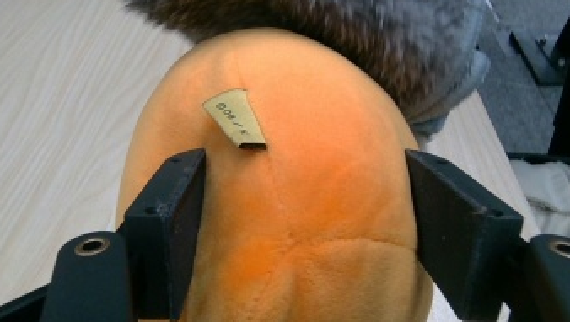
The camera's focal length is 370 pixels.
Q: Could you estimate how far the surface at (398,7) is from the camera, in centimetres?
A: 11.0 cm
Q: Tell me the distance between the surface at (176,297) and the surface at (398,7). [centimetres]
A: 10.0 cm
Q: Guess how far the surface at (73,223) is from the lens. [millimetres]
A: 212 mm
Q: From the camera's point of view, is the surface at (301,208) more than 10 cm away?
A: no
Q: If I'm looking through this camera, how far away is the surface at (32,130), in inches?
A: 10.6 in
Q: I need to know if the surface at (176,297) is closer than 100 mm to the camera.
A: yes
